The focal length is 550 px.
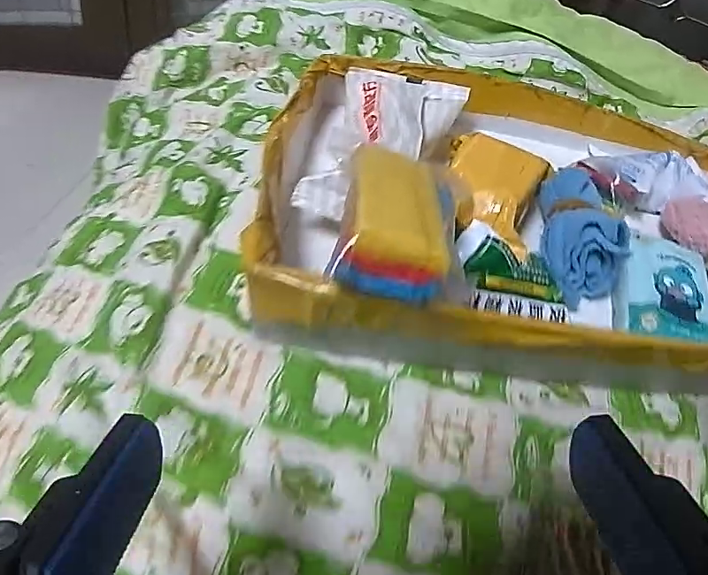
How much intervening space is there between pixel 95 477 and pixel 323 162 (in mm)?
242

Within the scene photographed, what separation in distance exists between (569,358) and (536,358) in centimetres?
1.3

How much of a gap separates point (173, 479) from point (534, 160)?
234 mm

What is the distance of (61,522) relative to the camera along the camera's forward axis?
7.2 cm

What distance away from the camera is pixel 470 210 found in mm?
250

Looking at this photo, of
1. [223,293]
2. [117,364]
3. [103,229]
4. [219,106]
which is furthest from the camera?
[219,106]

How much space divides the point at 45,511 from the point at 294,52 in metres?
0.360

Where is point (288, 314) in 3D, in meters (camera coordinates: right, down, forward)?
(-0.024, 0.010, 0.197)

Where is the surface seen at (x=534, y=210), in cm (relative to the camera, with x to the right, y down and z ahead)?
(10.0, -4.2, 28.9)

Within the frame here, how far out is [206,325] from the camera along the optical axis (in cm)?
22.2

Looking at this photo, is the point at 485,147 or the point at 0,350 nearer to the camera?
the point at 0,350

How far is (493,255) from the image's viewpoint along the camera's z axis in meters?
0.227

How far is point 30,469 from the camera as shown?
0.174 m

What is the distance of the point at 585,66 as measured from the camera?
37.5 cm

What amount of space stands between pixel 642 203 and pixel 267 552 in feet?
0.931

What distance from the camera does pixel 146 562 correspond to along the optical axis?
0.153 m

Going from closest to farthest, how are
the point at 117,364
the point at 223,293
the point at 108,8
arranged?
1. the point at 117,364
2. the point at 223,293
3. the point at 108,8

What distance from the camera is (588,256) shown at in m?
0.249

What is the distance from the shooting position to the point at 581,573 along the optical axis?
16.2cm

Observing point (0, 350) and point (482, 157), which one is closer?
point (0, 350)

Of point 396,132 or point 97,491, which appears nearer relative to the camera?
point 97,491

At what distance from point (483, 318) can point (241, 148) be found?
0.185 metres

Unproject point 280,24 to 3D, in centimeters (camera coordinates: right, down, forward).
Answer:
(-5.5, -19.4, 36.6)
